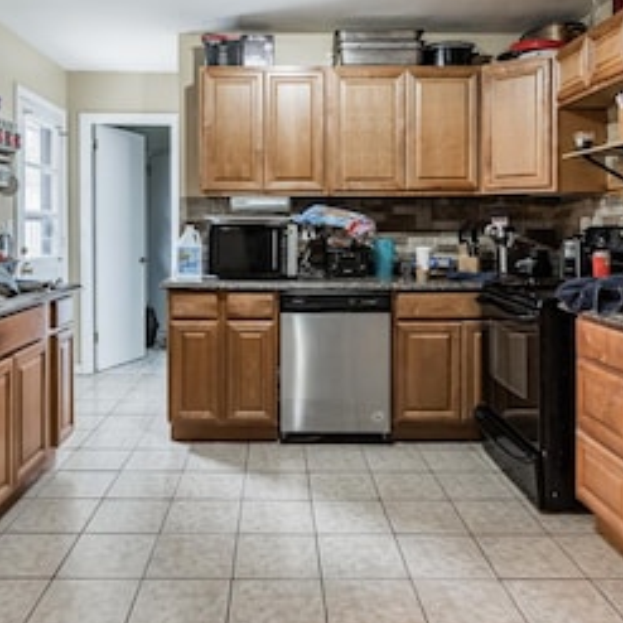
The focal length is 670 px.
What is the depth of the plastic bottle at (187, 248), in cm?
427.0
